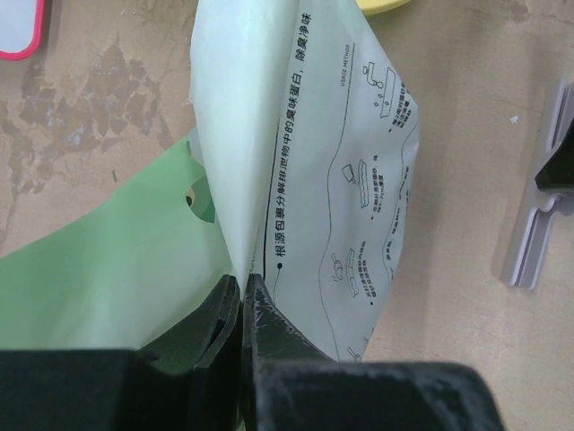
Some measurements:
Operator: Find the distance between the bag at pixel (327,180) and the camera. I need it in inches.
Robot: 6.9 in
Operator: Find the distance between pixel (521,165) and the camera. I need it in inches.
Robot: 11.5 in
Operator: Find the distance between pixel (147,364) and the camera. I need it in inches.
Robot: 1.4 in
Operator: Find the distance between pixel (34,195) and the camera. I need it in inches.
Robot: 13.6 in
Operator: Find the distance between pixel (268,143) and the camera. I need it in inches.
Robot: 5.4 in
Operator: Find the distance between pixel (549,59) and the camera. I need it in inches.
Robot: 11.5 in
